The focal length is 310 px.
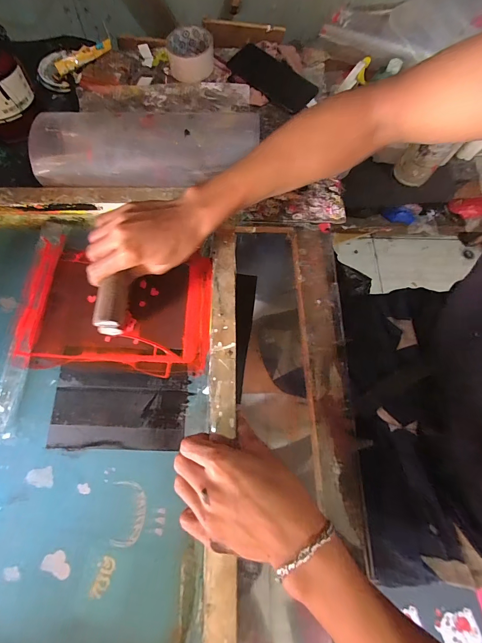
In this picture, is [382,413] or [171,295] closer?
[171,295]

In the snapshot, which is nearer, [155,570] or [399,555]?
[155,570]

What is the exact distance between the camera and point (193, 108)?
48.7 cm

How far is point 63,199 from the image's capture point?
0.39m

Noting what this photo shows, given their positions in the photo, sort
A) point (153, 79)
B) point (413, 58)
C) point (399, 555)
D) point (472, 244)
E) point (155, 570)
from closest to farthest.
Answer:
point (155, 570) → point (399, 555) → point (153, 79) → point (413, 58) → point (472, 244)

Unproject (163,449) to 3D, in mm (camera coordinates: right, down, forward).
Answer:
(-90, 133, 382)

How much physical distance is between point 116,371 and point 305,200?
355mm

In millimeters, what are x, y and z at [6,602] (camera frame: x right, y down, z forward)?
(-231, 261, 344)

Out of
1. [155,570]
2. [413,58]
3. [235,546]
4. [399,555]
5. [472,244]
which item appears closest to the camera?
[235,546]

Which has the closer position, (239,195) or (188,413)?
(239,195)

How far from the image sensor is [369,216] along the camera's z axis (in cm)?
95.7

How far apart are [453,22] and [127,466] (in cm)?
97.6

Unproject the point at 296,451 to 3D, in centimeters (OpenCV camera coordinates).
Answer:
(7.5, 17.6, 52.8)

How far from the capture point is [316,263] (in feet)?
1.47

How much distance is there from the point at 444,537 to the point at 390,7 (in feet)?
3.27

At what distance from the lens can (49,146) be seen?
1.182ft

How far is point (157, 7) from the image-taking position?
626mm

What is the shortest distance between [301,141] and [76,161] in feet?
0.97

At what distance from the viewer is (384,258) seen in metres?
1.13

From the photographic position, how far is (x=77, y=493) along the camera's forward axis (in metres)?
0.37

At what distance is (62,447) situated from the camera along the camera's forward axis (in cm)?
37.2

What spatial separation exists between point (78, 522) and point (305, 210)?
0.47 metres

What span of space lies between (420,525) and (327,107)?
0.47 meters
